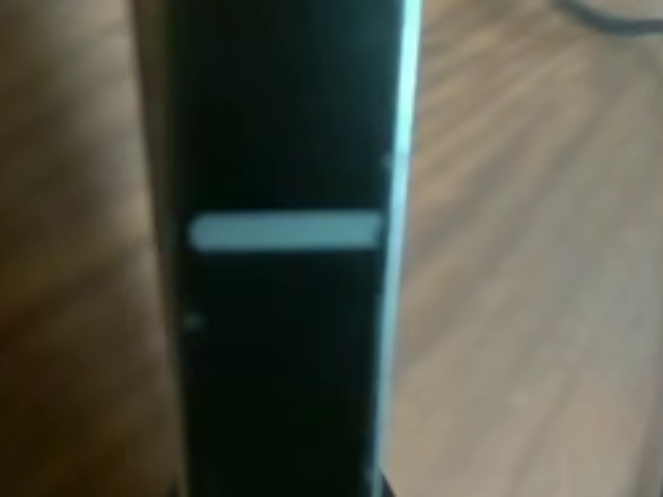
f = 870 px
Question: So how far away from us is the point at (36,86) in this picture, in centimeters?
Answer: The camera is 12.5 centimeters from the point at (36,86).

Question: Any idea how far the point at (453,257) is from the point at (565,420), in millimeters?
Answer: 119 millimeters or so.

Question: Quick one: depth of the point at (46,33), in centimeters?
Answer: It's roughly 12.5 centimeters from the lens.

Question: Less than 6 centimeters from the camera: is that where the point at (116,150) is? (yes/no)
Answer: No

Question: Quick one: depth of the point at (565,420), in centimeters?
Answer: About 32.6 centimeters from the camera.

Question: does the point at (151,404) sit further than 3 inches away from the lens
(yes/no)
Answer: Yes

